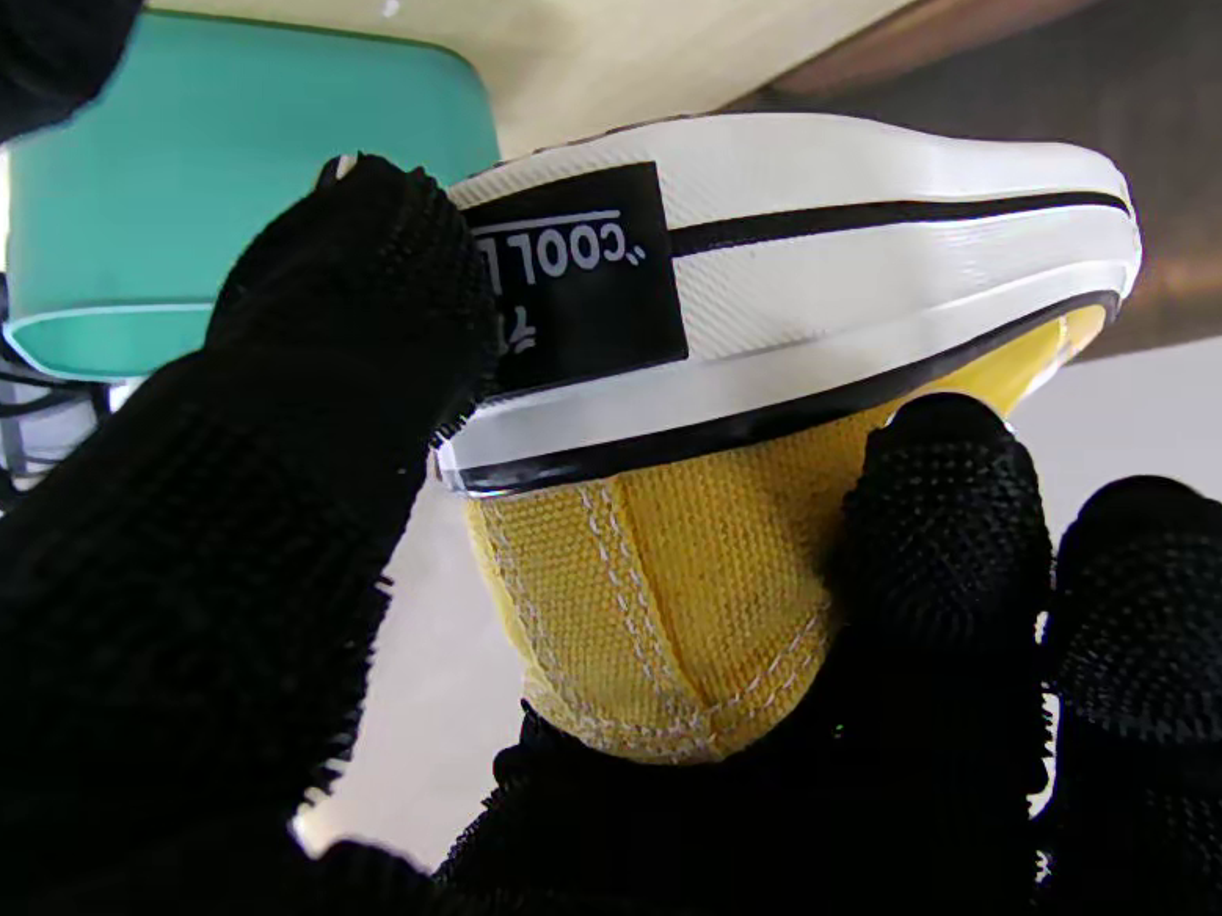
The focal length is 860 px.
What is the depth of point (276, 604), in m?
0.061
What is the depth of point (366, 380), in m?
0.071
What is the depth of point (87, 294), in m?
0.364
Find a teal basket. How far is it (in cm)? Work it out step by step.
Pixel: (239, 102)
Edges: (7, 284), (395, 42)
Apparent size = √((395 − 7)² + (284 − 42)²) = 457 px
Physical size ≈ 20.8 cm
Distance = focal length × physical size ÷ apparent size = 860 × 20.8 ÷ 457 = 39.1 cm
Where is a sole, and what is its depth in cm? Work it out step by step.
Pixel: (860, 248)
Edges: (736, 115), (805, 426)
Apparent size = √((805 − 736)² + (426 − 115)²) = 319 px
Physical size ≈ 4.3 cm
Distance = focal length × physical size ÷ apparent size = 860 × 4.3 ÷ 319 = 11.6 cm
